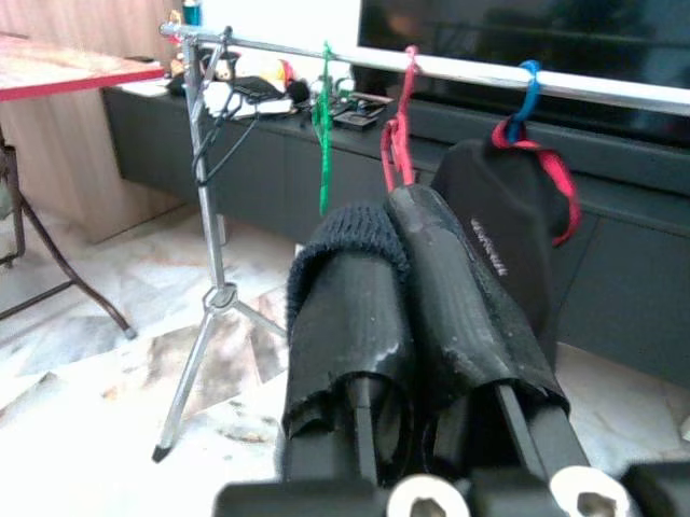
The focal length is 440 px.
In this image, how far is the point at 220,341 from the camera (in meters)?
1.214

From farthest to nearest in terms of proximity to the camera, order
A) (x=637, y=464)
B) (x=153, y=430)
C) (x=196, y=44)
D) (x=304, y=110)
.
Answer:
1. (x=304, y=110)
2. (x=153, y=430)
3. (x=196, y=44)
4. (x=637, y=464)

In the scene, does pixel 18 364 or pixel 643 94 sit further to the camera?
pixel 18 364

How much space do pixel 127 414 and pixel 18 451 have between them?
209 millimetres

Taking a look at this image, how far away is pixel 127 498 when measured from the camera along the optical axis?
0.857 meters

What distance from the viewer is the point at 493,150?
0.458 m

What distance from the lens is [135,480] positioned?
2.904 feet

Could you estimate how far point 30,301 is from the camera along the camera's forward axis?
113.0 centimetres

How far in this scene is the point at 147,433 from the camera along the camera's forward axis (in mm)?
971

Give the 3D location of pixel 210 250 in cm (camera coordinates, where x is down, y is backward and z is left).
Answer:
(-0.1, -88.7, 27.4)

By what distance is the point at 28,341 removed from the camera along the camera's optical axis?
3.860 ft

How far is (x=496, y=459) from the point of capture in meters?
0.072

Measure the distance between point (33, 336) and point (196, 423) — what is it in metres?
0.572

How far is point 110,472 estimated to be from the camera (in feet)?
2.944

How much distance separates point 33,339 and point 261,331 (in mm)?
607

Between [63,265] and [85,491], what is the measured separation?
0.609 m

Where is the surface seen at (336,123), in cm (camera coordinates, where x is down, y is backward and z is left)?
(-33.1, -113.4, 2.4)

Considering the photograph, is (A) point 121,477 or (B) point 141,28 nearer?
(A) point 121,477

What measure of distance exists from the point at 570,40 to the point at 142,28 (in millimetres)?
1334

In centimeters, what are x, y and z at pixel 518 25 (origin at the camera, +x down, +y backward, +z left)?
(-50.3, -97.4, -38.2)

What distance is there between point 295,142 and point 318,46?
548mm

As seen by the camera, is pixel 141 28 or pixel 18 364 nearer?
pixel 18 364

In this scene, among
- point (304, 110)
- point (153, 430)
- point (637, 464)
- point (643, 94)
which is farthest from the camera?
point (304, 110)
